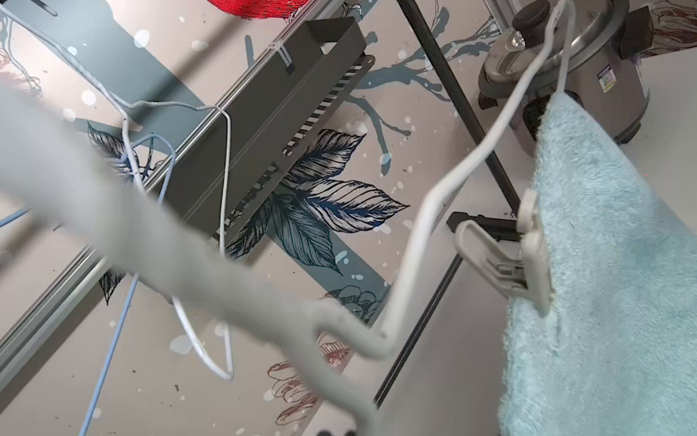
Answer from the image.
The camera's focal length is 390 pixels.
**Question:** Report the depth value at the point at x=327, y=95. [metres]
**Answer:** 0.507 m.

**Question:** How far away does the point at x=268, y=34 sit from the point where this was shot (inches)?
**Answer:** 24.5 in.

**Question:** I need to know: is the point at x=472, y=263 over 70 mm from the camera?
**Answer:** Yes.

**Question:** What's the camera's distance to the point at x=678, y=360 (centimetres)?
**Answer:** 23.1 cm.

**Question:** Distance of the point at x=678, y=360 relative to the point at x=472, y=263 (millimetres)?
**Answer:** 162 mm.

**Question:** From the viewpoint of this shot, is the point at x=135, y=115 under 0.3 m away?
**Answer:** No.

